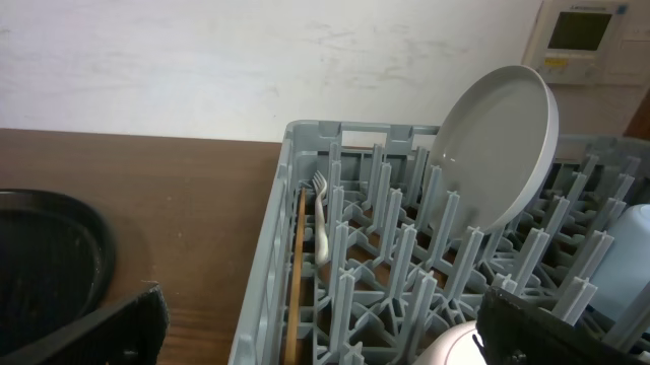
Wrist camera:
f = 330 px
From the look of it, the white fork at (x=320, y=219) is 0.37 m from the camera.
